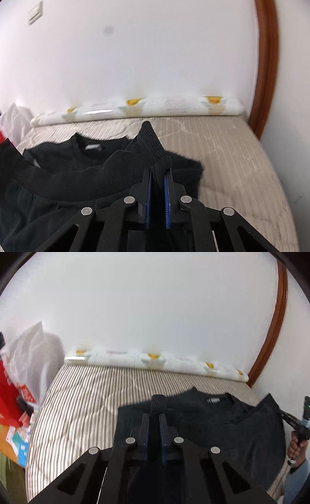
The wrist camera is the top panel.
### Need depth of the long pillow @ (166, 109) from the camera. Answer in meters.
about 0.389 m

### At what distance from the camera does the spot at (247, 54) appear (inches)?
about 12.1 in

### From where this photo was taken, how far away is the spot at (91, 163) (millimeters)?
about 260 mm

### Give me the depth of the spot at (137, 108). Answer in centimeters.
about 39.7 cm

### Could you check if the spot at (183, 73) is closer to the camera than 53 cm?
yes

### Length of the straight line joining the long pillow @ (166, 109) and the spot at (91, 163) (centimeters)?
about 24.1 cm

